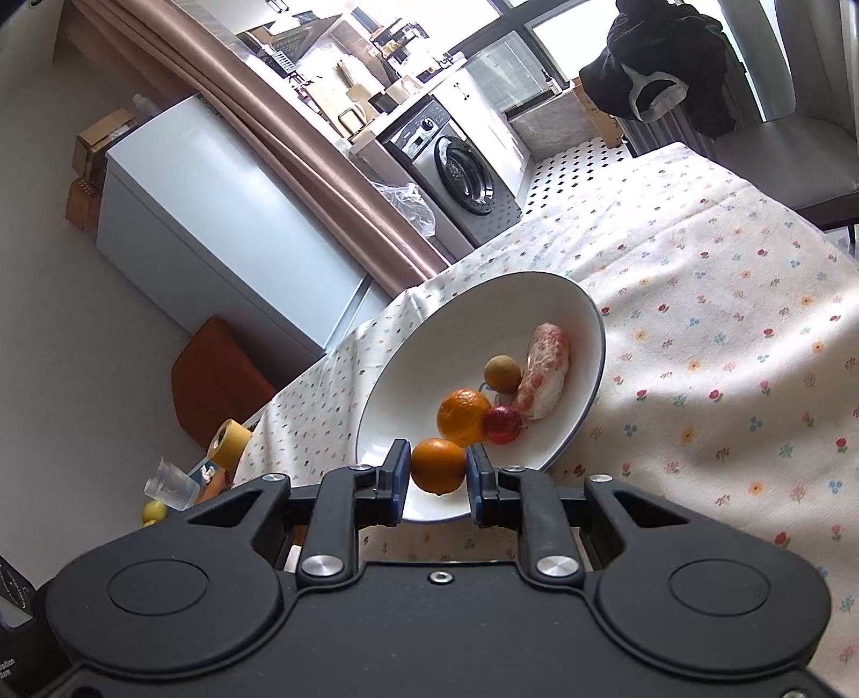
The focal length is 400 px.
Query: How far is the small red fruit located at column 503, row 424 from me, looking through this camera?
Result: Roughly 24.6 centimetres.
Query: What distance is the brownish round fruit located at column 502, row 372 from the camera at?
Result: 27.4 centimetres from the camera.
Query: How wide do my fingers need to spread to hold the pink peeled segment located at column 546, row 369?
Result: That'd be about 2.7 centimetres.
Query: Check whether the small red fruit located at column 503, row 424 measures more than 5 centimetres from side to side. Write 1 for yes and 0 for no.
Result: 0
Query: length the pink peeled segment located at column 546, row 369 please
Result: I'd guess 6.6 centimetres.
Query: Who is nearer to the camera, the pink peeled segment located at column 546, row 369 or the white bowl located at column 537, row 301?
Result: The pink peeled segment, I think.
